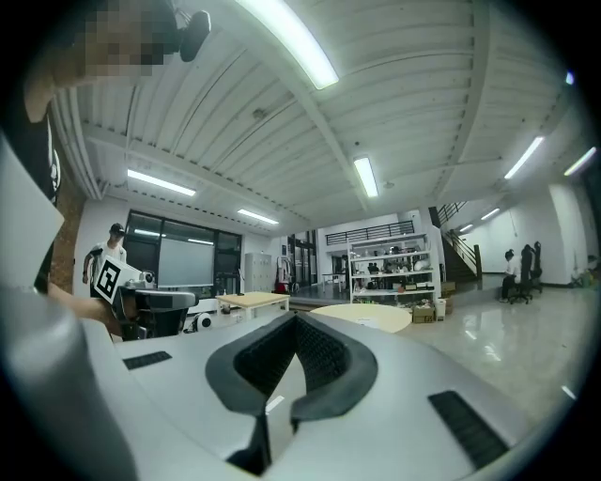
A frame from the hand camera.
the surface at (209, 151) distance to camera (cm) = 171.2
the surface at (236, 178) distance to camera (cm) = 244.3
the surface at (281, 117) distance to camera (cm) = 134.0
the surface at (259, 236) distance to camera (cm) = 561.3
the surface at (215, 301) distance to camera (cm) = 388.2
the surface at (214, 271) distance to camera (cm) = 415.0
